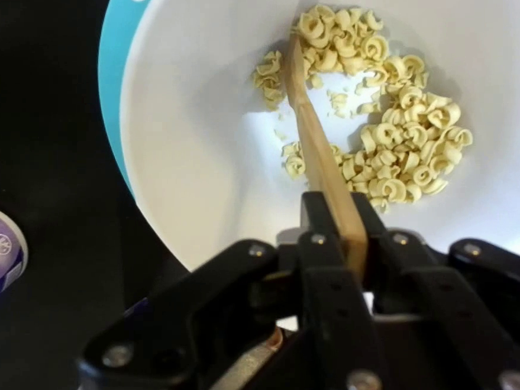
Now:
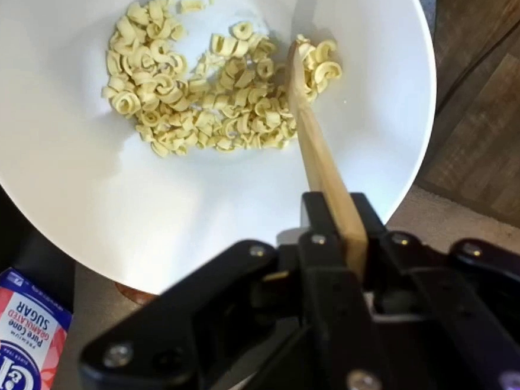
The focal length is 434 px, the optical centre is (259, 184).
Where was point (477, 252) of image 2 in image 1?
on the gripper
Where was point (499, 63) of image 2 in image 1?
out of view
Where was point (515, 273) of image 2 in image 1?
on the gripper
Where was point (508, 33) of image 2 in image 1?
out of view
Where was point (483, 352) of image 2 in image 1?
on the gripper
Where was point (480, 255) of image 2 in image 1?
on the gripper
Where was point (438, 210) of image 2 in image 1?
out of view
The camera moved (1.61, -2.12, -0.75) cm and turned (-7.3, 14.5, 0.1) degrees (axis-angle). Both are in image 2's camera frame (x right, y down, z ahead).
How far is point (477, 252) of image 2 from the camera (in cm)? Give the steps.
In image 1: it moves with the camera, so can't triangulate
Depth: about 12.0 cm
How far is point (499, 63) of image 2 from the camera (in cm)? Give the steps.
In image 1: out of view, so can't triangulate
Depth: about 125.9 cm
